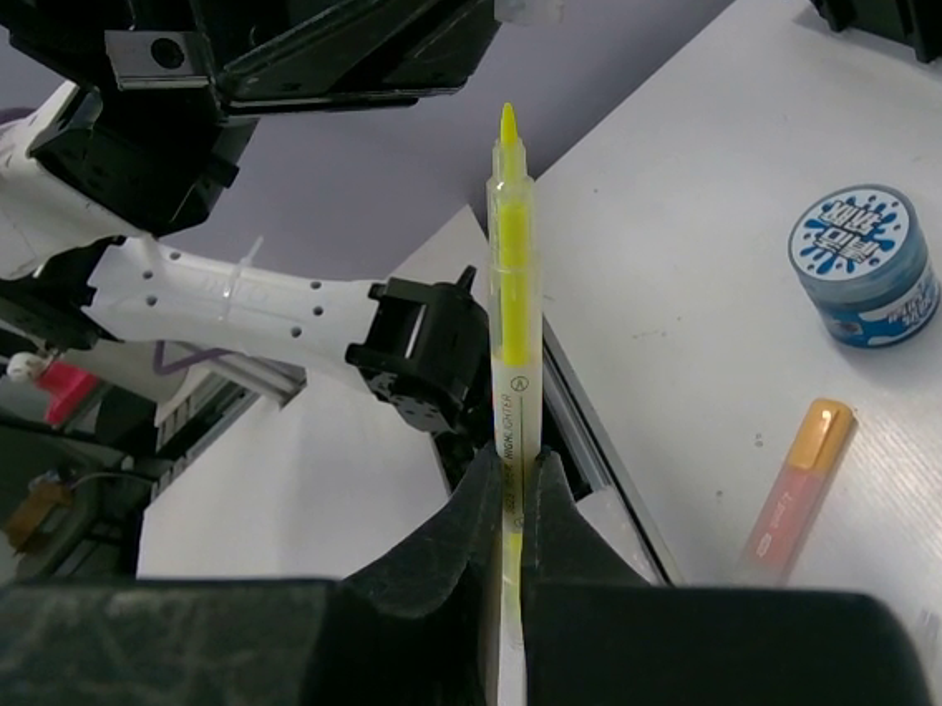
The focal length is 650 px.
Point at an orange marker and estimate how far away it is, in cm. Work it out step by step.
Position in the image: (800, 489)
Opposite edges: (773, 484), (819, 505)
Size in pixels = √((819 - 773)² + (505 - 484)²) = 51 px
Physical size ≈ 2.6 cm
Distance from the camera = focal length × physical size / size in pixels = 650 × 2.6 / 51 = 33.1 cm
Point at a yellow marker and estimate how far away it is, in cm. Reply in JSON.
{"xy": [509, 272], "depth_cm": 11.0}
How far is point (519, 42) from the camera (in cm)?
61.6
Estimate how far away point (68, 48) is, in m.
0.212
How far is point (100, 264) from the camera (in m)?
0.427
